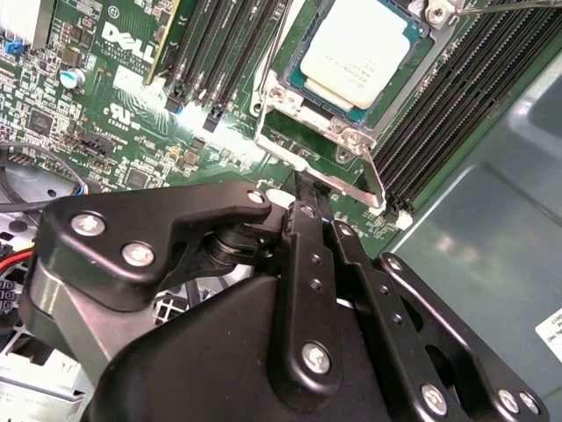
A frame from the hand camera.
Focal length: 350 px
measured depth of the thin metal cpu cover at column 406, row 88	18.2 cm
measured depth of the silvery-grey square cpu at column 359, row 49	16.7 cm
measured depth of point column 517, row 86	18.3 cm
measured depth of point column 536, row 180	15.7 cm
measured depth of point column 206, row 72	17.6 cm
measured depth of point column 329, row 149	20.1 cm
